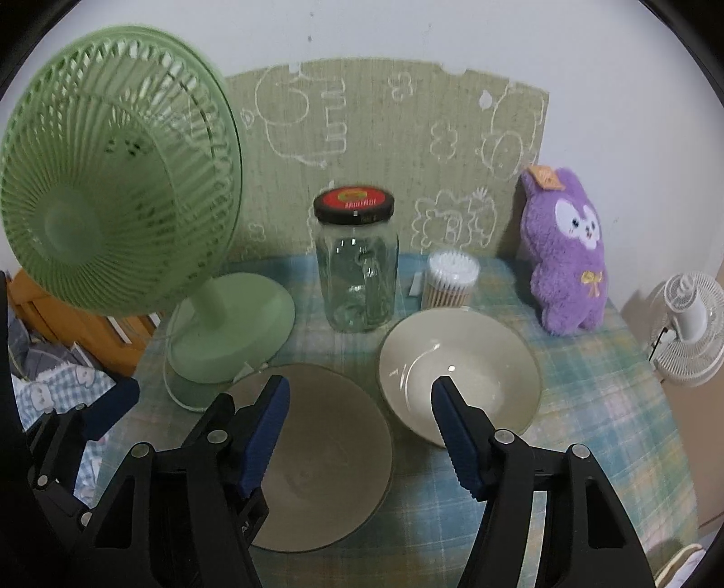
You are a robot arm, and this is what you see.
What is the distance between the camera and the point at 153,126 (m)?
0.079

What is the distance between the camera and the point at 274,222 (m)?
0.357

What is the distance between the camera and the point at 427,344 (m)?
0.224

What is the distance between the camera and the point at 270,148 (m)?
0.286

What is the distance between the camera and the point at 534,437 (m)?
0.201

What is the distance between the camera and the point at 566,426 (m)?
0.202

